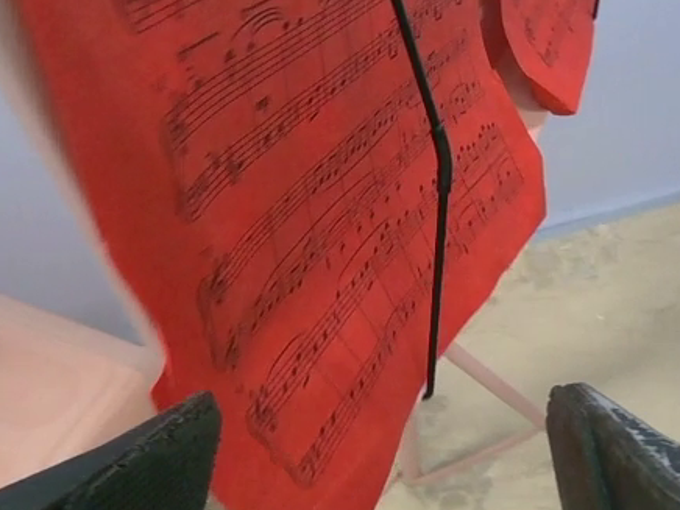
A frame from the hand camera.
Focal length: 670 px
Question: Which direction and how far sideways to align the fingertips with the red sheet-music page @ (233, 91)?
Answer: 3.4 cm to the left

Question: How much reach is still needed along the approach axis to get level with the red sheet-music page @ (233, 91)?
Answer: Around 4.4 cm

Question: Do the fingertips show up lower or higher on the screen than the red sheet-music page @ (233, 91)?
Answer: Lower

